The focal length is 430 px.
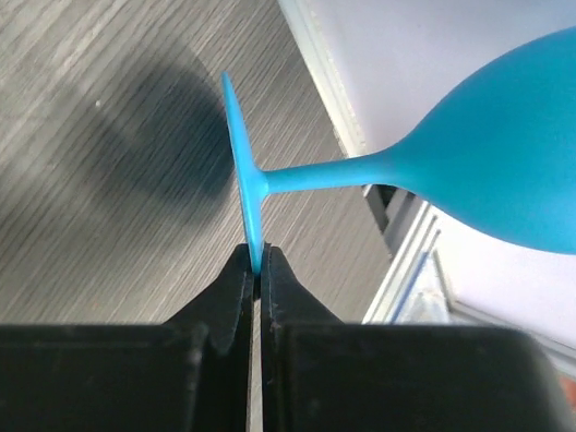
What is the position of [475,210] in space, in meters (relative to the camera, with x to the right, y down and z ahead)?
(0.059, -0.002, 0.138)

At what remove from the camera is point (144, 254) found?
153 mm

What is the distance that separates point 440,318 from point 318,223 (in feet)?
1.16

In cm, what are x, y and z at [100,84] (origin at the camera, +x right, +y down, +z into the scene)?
(-5.5, -3.9, 12.1)

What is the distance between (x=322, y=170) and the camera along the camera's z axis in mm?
151

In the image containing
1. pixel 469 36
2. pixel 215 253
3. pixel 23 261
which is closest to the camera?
pixel 23 261

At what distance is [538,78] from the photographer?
122 millimetres

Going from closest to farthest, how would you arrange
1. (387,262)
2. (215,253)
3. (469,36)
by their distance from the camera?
(215,253) < (469,36) < (387,262)

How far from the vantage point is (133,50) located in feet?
0.41

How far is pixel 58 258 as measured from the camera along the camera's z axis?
4.98 inches

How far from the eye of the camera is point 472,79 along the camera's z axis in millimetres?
139

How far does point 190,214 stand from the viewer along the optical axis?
16.5cm

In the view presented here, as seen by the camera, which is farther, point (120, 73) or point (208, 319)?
point (120, 73)

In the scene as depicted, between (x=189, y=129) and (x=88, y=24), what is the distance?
4.9cm

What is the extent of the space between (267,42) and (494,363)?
0.16 metres

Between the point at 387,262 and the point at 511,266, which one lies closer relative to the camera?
the point at 387,262

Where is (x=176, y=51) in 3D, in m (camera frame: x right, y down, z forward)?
(-0.037, -0.054, 0.138)

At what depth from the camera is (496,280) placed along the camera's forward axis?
47.6 cm

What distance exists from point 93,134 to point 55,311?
0.06 meters

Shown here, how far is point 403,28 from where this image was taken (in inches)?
9.32

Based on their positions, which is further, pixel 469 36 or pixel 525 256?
pixel 525 256

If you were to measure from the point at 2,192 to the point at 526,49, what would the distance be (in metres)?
0.16

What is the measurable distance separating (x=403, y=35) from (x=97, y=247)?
0.20 m
